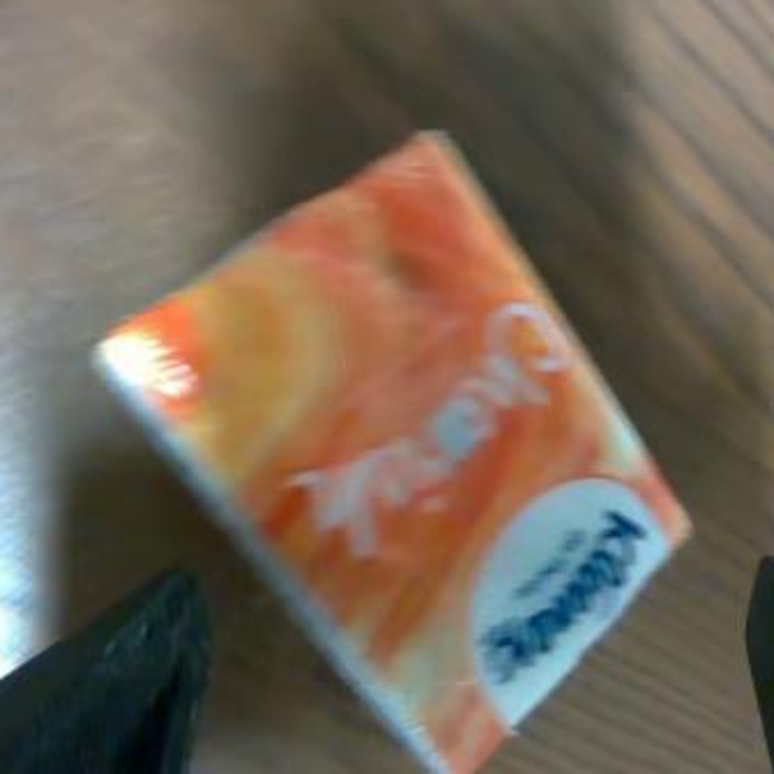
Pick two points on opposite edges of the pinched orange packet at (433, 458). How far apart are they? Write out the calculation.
Actual size ≈ 6.9 cm
Edge pixels: (259, 235), (583, 651)
Apparent size = √((583 − 259)² + (651 − 235)²) = 527 px
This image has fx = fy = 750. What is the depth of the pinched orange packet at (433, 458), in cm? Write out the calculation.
Distance from the camera = focal length × actual size / apparent size = 750 × 6.9 / 527 = 9.8 cm
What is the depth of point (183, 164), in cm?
11.2
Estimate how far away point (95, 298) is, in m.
0.106
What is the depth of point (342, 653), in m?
0.089
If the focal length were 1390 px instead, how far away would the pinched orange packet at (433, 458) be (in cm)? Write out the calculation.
Distance from the camera = focal length × actual size / apparent size = 1390 × 6.9 / 527 = 18.2 cm
